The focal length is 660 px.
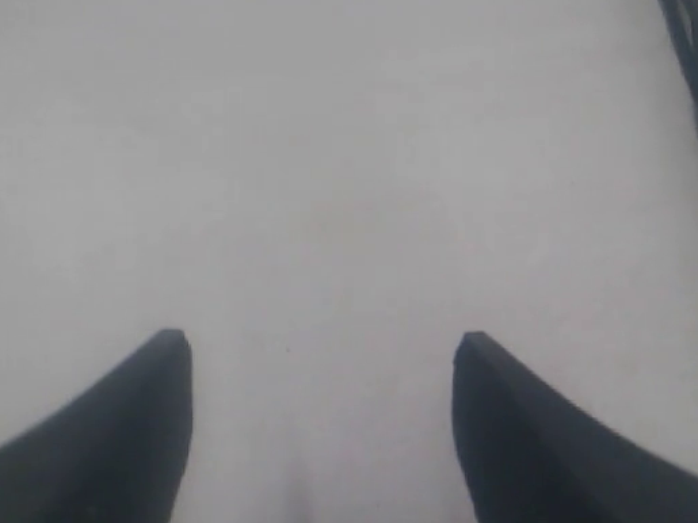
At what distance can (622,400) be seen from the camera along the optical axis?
287mm

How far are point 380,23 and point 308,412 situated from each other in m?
0.216

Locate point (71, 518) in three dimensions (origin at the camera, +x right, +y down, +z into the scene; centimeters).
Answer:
(-2.7, 2.5, 6.7)

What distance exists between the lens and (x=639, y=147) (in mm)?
334

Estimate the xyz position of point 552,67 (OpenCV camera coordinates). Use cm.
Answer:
(10.8, -10.4, 35.4)

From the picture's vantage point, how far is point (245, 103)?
348 mm

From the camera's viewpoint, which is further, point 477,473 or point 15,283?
point 15,283

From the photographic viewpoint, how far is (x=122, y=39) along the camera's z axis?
1.201ft

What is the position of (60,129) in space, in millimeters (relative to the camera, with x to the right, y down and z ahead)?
(-151, -69, 343)

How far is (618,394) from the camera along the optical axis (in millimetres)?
288

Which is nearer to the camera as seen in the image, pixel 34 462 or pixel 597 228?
pixel 34 462

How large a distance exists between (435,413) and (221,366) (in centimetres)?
9.4

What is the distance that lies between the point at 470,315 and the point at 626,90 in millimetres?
151

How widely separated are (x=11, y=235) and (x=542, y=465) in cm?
30.4

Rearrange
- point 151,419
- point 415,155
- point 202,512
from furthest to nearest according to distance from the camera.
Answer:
point 415,155 > point 202,512 > point 151,419

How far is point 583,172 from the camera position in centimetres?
32.9

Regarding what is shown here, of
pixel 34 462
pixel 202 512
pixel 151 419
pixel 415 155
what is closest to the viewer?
pixel 34 462

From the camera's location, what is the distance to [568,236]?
316 mm

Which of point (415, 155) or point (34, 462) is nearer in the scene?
point (34, 462)

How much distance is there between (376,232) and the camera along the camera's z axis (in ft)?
1.045

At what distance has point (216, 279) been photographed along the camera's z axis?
31.0cm

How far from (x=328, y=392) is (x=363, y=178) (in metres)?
0.106

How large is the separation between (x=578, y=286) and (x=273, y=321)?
0.454 ft
